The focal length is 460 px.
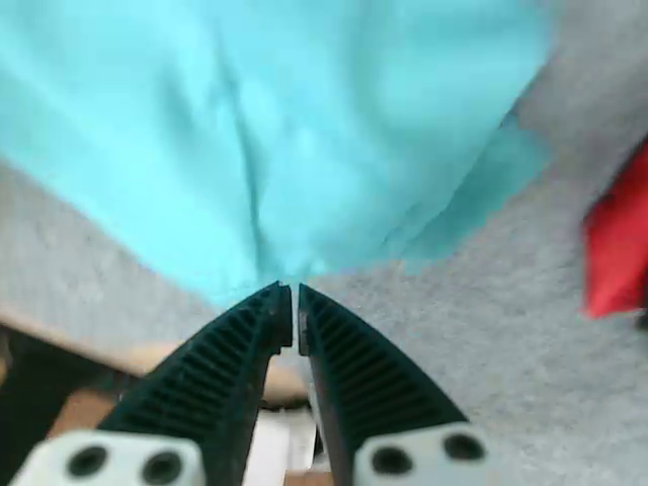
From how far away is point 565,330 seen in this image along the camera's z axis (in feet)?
0.631

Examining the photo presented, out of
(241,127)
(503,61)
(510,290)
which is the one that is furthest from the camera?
(510,290)

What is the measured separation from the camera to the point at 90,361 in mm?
254

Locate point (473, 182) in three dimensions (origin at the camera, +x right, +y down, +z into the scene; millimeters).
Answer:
(50, -18, 149)

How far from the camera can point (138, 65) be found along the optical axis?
5.36 inches

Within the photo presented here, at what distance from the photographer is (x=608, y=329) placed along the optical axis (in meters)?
0.189

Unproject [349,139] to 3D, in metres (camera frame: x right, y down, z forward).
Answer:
(0.010, -0.030, 0.141)

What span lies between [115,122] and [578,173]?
148mm

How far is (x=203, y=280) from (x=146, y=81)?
0.087 metres

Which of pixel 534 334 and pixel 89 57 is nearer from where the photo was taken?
pixel 89 57

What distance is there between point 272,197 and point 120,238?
70 mm

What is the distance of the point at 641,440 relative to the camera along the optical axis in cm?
24.9

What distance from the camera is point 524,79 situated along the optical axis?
0.125m

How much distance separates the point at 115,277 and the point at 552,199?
17.6 cm

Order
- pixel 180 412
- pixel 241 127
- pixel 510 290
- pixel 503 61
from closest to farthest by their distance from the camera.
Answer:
pixel 180 412 < pixel 503 61 < pixel 241 127 < pixel 510 290

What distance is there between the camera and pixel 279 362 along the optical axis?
0.775ft

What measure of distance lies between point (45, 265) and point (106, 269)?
0.028 meters

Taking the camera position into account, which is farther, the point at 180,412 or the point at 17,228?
the point at 17,228

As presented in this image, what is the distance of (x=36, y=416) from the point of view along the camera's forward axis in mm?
233

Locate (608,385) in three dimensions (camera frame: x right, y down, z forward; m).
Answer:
(0.136, 0.069, 0.216)

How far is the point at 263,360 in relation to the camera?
0.370 feet

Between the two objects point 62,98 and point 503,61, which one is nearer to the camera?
point 503,61

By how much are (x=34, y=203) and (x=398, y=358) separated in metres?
0.155
